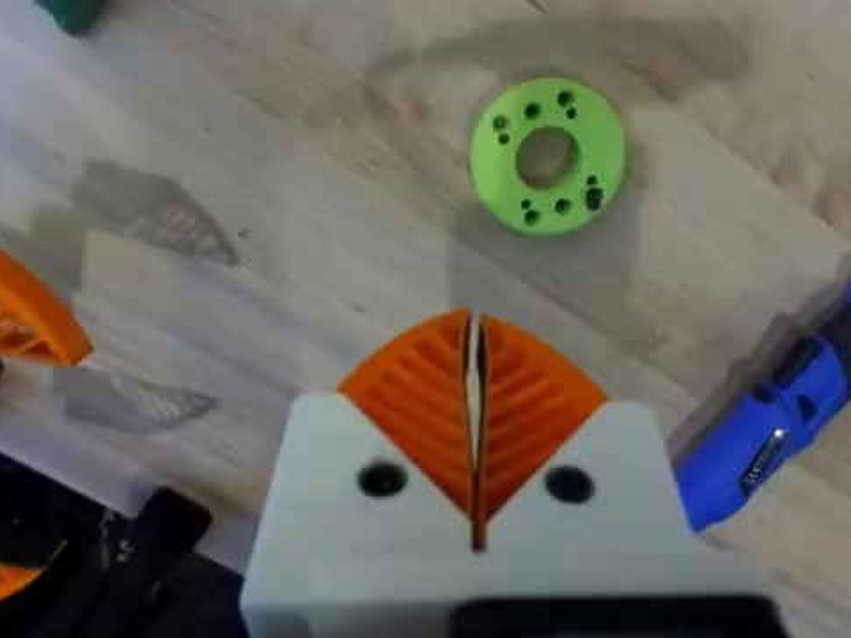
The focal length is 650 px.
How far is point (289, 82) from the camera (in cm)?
38.1
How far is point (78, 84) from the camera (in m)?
0.38
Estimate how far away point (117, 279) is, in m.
0.43
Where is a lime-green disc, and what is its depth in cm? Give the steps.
Position in the image: (550, 103)
Edge pixels: (547, 78), (547, 233)
Apparent size = 233 - 78 = 155 px
Physical size: about 8.7 cm
Depth = focal length * physical size / apparent size = 650 * 8.7 / 155 = 36.5 cm
